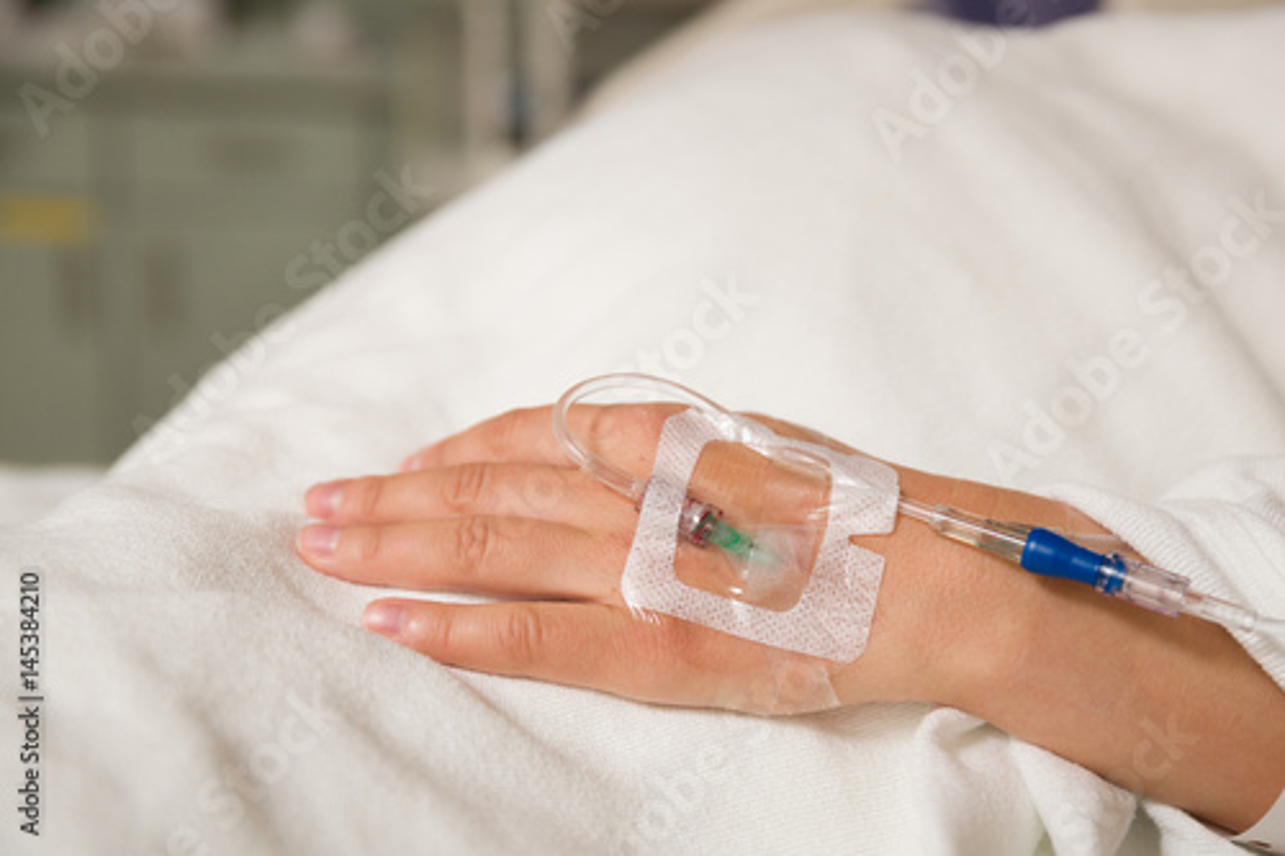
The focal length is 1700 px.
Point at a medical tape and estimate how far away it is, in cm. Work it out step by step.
Position in the image: (831, 569)
Endpoints: (643, 502), (877, 582)
Size in the image = sqrt((877 - 643)^2 + (582 - 502)^2) = 247 px
True size ≈ 6.3 cm
Distance = focal length * true size / size in the image = 1700 * 6.3 / 247 = 43.4 cm
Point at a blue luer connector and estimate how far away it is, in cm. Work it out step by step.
Position in the image: (1060, 559)
Endpoints: (1026, 546), (1101, 571)
Size in the image = sqrt((1101 - 1026)^2 + (571 - 546)^2) = 79 px
True size ≈ 1.9 cm
Distance = focal length * true size / size in the image = 1700 * 1.9 / 79 = 40.9 cm
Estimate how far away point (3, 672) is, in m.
0.38
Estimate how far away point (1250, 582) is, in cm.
41.7
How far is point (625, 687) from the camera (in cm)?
42.3
